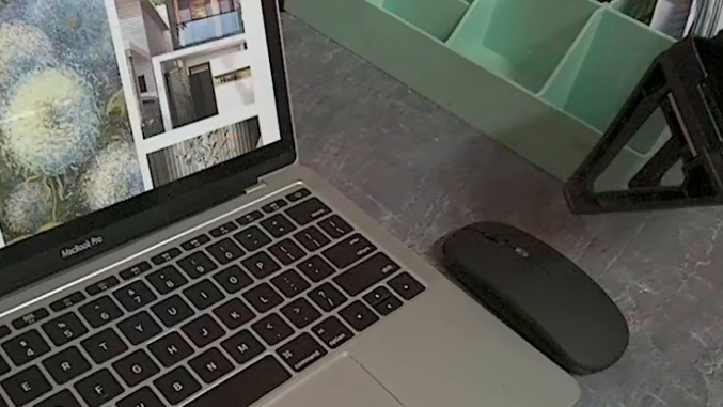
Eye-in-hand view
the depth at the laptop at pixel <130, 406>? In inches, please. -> 12.4 inches or so.
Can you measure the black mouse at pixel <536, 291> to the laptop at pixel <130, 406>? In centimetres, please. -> 22.9 centimetres or so.
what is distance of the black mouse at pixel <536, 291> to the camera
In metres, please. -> I'd say 0.403 metres.
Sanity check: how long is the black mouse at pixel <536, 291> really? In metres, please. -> 0.109 metres, roughly.
